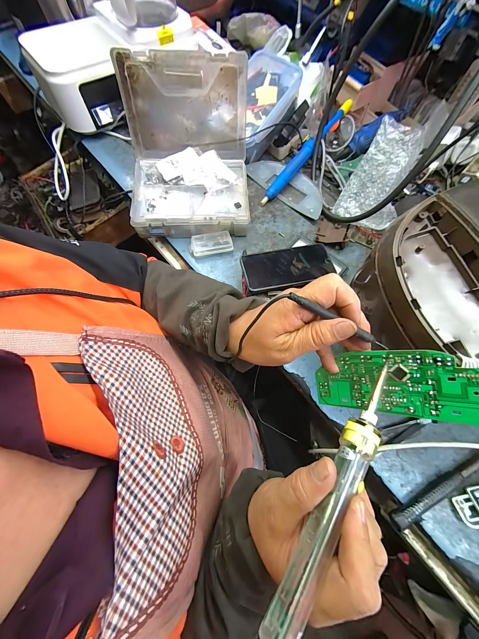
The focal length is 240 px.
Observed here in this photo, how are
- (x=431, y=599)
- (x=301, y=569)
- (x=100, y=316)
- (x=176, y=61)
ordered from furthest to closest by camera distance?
(x=431, y=599) → (x=176, y=61) → (x=100, y=316) → (x=301, y=569)

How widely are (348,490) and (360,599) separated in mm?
53

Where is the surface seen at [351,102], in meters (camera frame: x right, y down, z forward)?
(0.270, -0.520, 0.574)

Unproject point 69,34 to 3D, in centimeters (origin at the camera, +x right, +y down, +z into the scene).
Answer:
(-38.5, -64.7, 54.4)

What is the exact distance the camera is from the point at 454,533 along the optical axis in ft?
1.129

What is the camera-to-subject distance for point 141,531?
17.7cm

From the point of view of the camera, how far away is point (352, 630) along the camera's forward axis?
0.929 m

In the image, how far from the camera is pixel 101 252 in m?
0.305

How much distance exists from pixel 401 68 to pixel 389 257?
0.647m

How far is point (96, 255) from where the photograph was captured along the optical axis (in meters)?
0.295

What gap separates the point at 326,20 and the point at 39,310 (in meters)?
0.820

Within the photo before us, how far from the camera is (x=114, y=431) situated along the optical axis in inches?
6.84

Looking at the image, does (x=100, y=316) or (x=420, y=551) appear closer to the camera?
(x=100, y=316)

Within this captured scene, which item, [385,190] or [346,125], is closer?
[385,190]

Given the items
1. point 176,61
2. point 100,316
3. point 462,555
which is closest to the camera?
point 100,316

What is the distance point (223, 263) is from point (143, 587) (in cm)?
44.8

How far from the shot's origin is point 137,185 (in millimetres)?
486

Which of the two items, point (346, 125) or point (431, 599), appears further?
point (431, 599)

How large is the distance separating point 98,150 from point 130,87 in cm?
21.0

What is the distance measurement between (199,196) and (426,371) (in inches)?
18.66

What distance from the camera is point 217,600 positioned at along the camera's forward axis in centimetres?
22.8

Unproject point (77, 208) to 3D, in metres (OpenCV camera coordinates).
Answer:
(-0.425, -0.291, 0.627)

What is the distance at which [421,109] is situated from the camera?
59.7 centimetres
